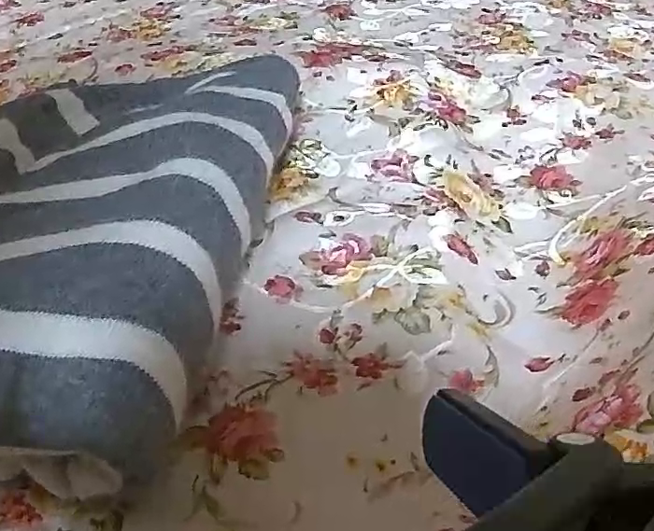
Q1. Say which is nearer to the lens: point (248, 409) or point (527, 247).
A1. point (248, 409)

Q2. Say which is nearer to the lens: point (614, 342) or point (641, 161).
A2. point (614, 342)

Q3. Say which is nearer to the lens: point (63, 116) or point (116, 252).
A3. point (116, 252)

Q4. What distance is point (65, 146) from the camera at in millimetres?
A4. ~269 mm

